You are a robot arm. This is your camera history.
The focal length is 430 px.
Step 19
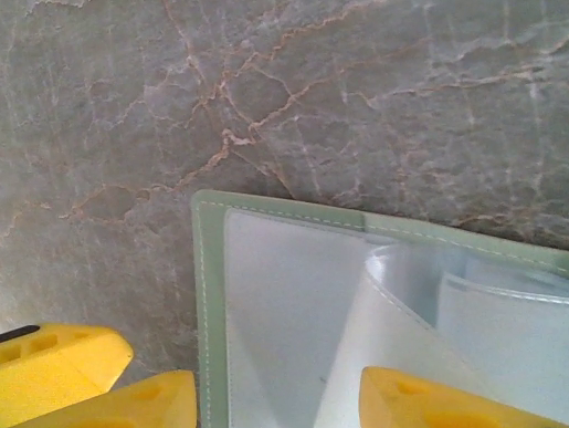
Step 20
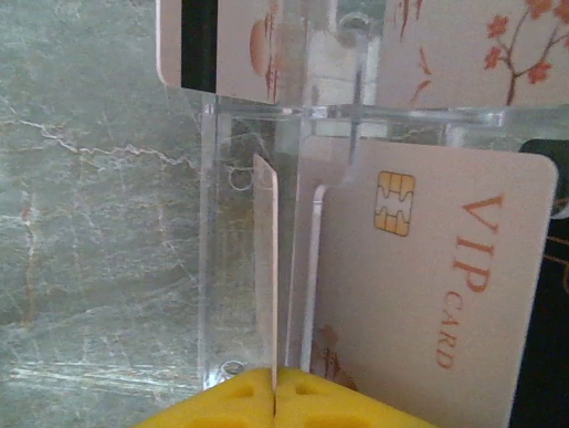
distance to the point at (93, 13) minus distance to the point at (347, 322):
23 mm
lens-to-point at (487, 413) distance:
64 mm
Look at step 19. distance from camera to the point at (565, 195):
85 mm
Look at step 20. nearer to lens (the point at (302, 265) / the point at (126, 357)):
the point at (302, 265)
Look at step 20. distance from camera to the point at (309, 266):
104 mm
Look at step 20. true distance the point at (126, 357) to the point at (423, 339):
99 mm
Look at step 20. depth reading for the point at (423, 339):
73 mm
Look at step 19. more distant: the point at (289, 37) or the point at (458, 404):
the point at (289, 37)
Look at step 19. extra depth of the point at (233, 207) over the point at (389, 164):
38 mm
